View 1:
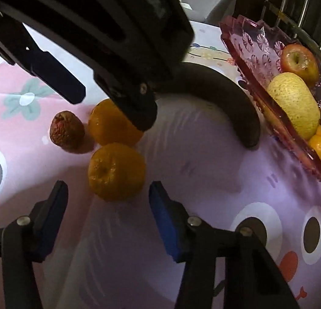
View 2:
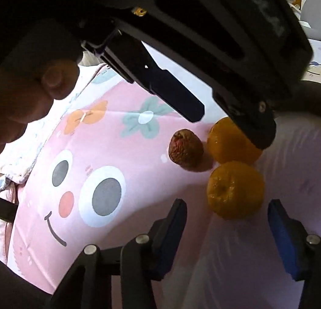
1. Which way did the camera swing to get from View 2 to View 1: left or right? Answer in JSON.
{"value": "right"}
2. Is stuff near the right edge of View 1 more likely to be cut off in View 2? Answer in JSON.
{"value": "yes"}
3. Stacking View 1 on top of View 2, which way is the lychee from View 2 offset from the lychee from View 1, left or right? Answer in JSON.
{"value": "right"}
